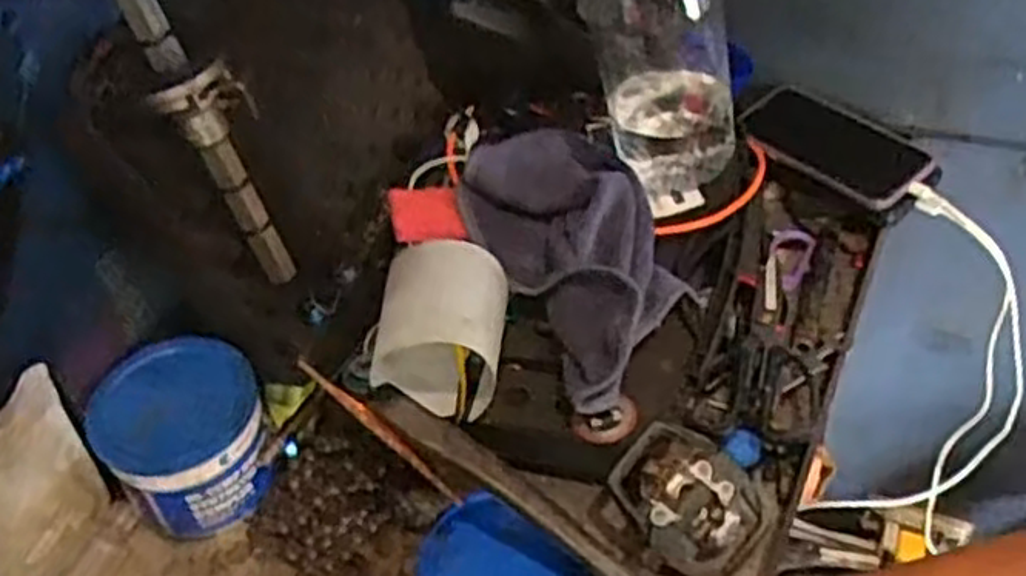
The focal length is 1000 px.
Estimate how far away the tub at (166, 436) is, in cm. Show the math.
Edge pixels: (185, 335), (185, 539)
True size ≈ 13.5 cm
Size in pixels = 539 − 335 = 204 px
Depth = focal length × true size / size in pixels = 1000 × 13.5 / 204 = 66.2 cm
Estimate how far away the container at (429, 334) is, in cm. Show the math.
Edge pixels: (463, 241), (438, 416)
True size ≈ 11.9 cm
Size in pixels = √((463 − 438)² + (416 − 241)²) = 177 px
Depth = focal length × true size / size in pixels = 1000 × 11.9 / 177 = 67.2 cm
